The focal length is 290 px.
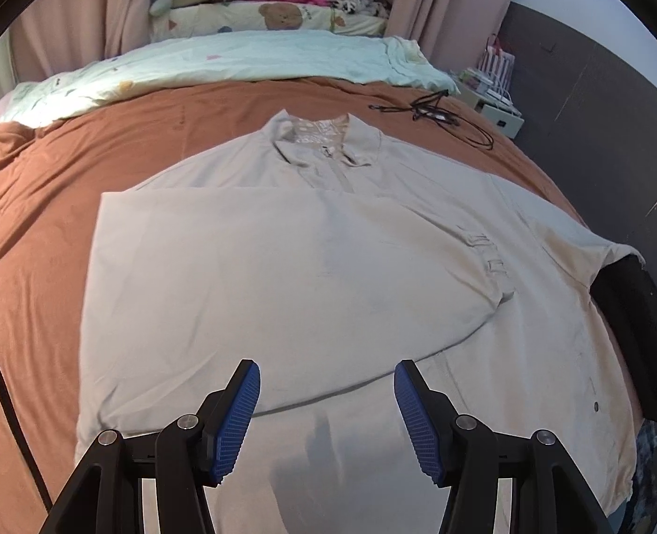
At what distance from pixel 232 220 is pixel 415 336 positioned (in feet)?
0.708

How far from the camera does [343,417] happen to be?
194mm

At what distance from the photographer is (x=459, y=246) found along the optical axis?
0.326 m

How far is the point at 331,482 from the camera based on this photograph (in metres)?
0.161

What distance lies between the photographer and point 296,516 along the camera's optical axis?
0.141 m

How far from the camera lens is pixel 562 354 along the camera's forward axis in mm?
255

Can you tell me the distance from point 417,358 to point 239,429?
18.8cm

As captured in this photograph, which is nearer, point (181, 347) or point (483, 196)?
point (181, 347)

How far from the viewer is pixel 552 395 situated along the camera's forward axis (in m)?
0.221

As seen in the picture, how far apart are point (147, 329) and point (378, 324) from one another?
0.202 metres

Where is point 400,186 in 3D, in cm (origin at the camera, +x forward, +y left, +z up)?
(38.2, -10.0, 11.3)

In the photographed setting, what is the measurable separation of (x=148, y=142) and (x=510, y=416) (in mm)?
606

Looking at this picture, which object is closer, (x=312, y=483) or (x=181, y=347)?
(x=312, y=483)

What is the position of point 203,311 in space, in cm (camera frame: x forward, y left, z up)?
(22.4, 10.6, -3.6)

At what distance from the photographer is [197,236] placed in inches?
10.63

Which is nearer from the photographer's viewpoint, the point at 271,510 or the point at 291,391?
the point at 271,510

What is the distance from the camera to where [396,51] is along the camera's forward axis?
805 mm

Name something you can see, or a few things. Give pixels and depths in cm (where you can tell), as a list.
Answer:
- teddy-bear pillow (274, 15)
- wide bed (31, 226)
- pale printed quilt (238, 58): 57.1 cm
